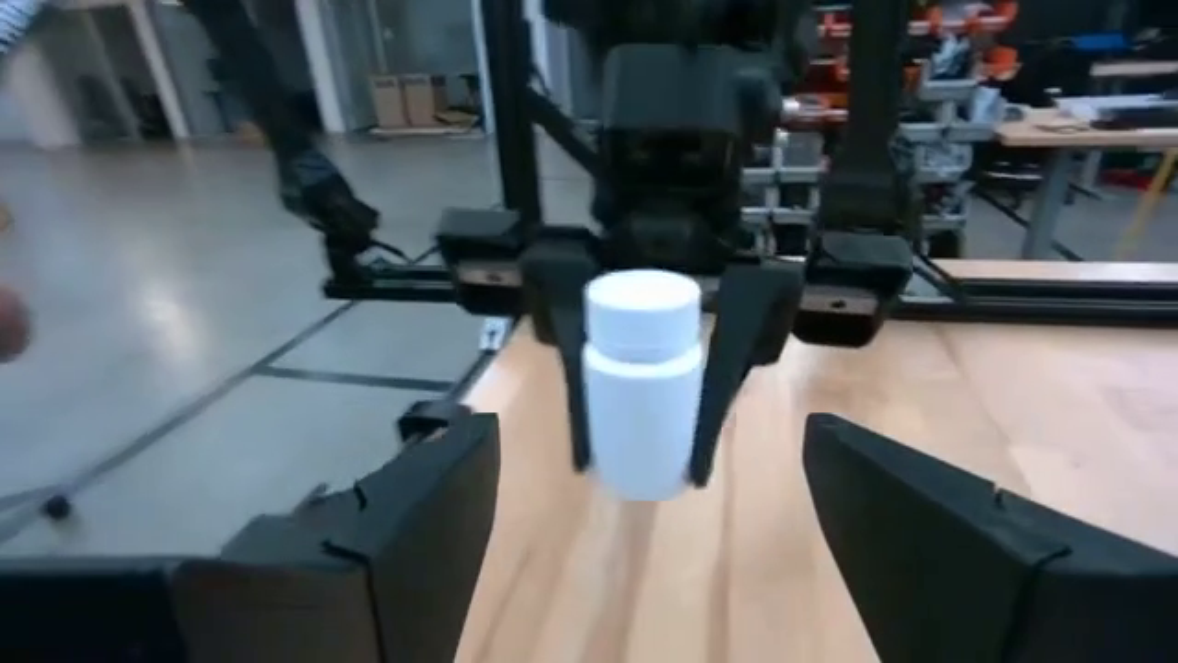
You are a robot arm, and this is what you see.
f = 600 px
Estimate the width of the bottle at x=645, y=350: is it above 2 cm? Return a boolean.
true
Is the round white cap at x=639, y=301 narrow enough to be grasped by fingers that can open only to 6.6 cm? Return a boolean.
true
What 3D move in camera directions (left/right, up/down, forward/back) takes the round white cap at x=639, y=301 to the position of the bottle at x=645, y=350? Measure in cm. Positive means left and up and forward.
[-0.2, -1.5, +0.0]
